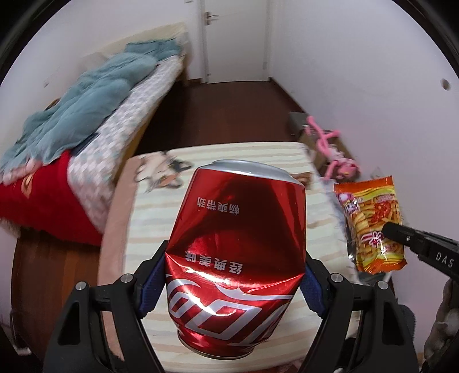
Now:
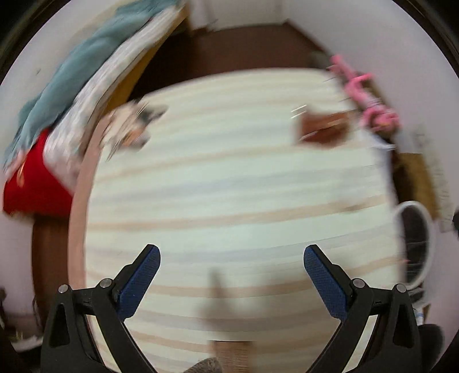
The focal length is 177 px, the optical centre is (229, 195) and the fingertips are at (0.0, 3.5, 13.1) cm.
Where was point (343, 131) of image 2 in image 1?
[306, 184]
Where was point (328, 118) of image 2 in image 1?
[297, 176]
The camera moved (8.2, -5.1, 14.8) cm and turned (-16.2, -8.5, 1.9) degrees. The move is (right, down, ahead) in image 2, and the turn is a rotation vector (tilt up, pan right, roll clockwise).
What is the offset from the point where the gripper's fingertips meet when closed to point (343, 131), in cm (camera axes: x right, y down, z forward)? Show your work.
Match in image 1: (306, 184)
Lens distortion: too large to triangulate
Estimated depth ≈ 20.8 cm
Right of the camera ≈ 16.6 cm
Down from the camera ≈ -9.3 cm
From the fingertips = (right, down, depth) − fingertips = (16.6, -9.3, 20.8) − (0.0, 3.5, 13.1) = (16.6, -12.8, 7.7) cm
Between the fingers? no
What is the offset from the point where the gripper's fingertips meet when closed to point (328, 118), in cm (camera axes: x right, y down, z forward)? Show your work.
Match in image 1: (297, 176)
Lens distortion: too large to triangulate
Estimated depth ≈ 19.5 cm
Right of the camera ≈ 13.2 cm
Down from the camera ≈ -10.2 cm
From the fingertips = (right, down, depth) − fingertips = (13.2, -10.2, 19.5) − (0.0, 3.5, 13.1) = (13.2, -13.7, 6.4) cm
Between the fingers? no
